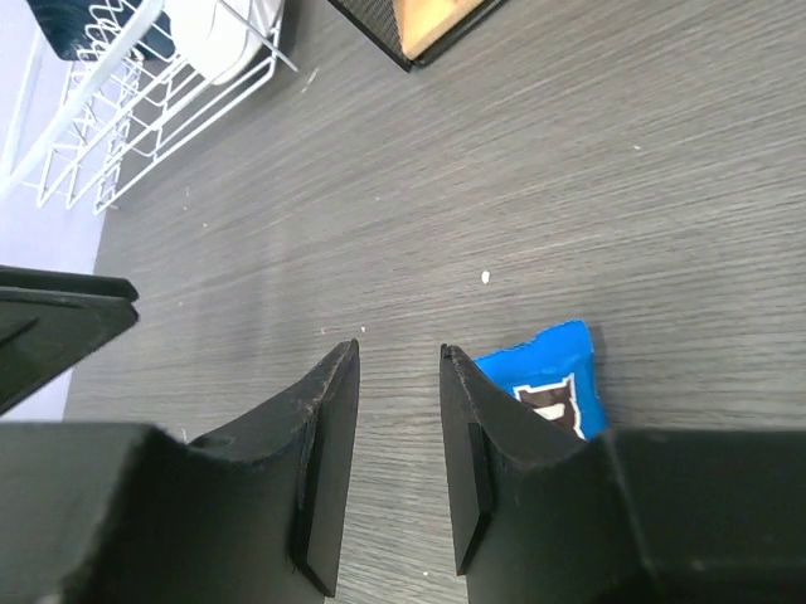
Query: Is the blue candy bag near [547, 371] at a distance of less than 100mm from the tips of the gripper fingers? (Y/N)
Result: Y
